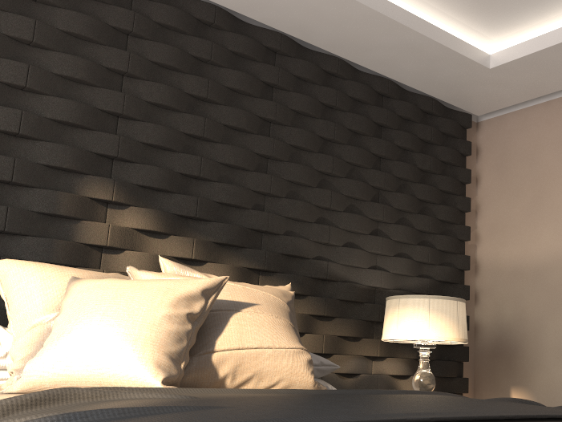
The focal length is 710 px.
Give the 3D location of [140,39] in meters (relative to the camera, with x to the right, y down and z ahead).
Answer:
(-0.64, -0.79, 3.46)

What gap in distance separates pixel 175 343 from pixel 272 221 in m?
1.66

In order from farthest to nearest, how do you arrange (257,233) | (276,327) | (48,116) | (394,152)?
(394,152)
(257,233)
(48,116)
(276,327)

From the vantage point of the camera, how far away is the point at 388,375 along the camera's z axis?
4.02 meters

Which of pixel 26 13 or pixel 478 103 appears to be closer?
pixel 26 13

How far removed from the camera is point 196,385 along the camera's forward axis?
2196 millimetres

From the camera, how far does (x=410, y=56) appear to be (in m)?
4.03

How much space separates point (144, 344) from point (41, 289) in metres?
0.58

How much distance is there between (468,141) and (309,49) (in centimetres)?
137

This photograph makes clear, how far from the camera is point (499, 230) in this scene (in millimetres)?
4583

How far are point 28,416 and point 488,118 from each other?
4.10 m

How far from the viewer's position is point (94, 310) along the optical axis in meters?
2.13

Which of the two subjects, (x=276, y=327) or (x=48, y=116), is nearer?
(x=276, y=327)

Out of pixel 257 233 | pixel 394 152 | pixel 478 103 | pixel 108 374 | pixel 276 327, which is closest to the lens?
pixel 108 374

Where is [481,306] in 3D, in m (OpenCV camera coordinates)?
(1.34, 0.64, 4.60)

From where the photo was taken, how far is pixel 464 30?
403 cm

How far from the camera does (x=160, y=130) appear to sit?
3.41 m

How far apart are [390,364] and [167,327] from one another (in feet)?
7.33

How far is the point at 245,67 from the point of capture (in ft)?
12.4

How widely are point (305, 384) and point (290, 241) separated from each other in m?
1.44

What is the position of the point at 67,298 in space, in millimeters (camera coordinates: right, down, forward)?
(-635, 265, 2271)

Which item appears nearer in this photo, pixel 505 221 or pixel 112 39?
pixel 112 39

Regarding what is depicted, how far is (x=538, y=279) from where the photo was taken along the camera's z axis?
425 centimetres
